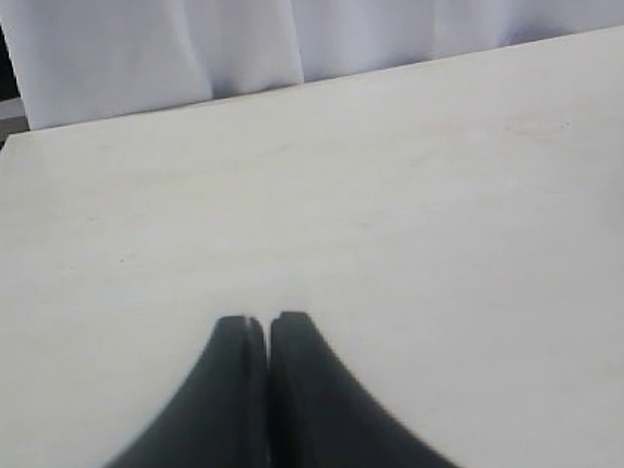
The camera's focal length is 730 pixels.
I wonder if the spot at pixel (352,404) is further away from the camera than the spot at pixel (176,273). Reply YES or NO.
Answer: NO
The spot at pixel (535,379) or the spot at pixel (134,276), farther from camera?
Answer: the spot at pixel (134,276)
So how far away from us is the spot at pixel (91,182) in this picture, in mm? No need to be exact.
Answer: approx. 576 mm
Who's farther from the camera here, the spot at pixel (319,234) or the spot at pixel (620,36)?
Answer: the spot at pixel (620,36)
